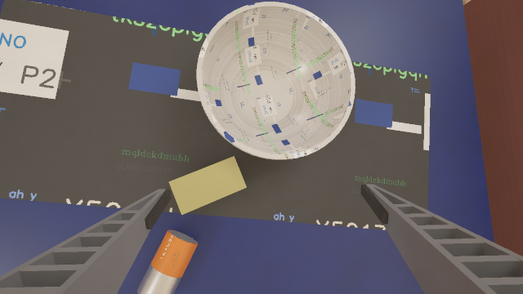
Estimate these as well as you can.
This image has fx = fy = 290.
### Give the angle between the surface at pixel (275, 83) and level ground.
about 0 deg

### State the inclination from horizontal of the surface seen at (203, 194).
about 0 deg

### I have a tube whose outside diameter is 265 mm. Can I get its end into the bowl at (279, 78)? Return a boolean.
false

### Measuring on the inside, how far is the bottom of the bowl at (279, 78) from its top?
about 62 mm

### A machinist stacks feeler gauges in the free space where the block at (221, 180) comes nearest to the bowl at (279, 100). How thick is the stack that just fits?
about 9 mm

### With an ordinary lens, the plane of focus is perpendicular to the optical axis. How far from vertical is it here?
about 77 deg

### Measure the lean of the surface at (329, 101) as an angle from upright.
about 32 deg

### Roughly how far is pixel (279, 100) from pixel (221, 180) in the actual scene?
about 123 mm

